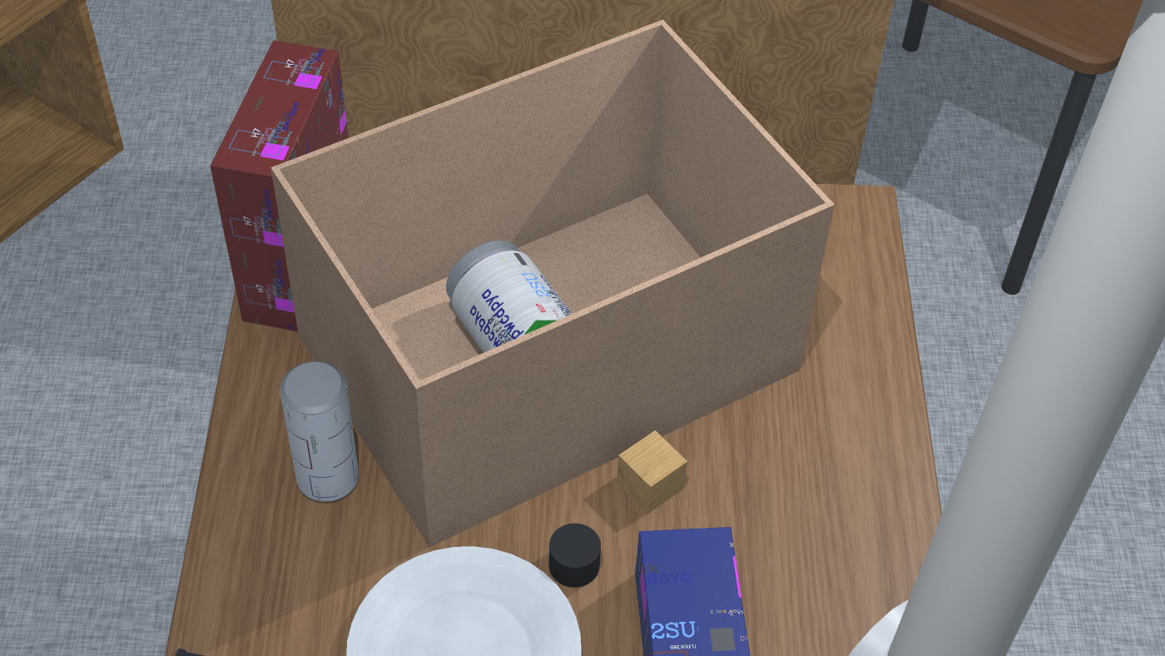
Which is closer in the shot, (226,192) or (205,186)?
(226,192)

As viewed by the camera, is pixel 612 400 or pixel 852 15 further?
pixel 852 15

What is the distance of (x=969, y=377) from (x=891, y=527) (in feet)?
3.229

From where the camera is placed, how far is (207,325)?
2.376 metres

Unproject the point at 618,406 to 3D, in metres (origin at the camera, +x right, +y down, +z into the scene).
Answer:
(0.030, 0.066, 1.395)

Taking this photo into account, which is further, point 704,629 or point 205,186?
point 205,186

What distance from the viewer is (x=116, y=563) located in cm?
212.7

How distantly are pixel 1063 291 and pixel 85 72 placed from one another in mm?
1978

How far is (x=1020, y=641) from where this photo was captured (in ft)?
6.861

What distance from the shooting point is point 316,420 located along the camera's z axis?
132.3cm

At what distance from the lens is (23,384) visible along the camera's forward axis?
2302 millimetres

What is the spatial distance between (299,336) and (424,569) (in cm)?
28.2

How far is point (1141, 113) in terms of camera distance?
2.300 feet

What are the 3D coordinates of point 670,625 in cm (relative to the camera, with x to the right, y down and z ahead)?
(6.7, 22.8, 127.6)

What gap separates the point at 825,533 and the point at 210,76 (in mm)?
1631

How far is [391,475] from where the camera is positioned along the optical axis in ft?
4.636

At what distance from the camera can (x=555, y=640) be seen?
1.327m

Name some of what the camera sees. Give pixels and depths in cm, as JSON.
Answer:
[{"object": "box", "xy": [260, 141], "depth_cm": 140.0}, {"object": "cap", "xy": [574, 555], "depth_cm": 135.4}]
